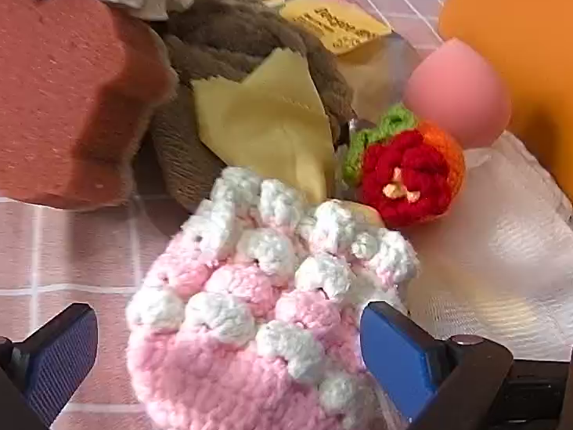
I'd like the distance from the camera to the yellow cloth at 266,123. A rough figure will do.
Answer: approximately 21 cm
The red flower at 405,172 width? A rough figure will do.
Answer: approximately 3 cm
what is distance of the pink egg-shaped sponge at 453,91 to the camera
A rough figure will do.
Answer: approximately 24 cm
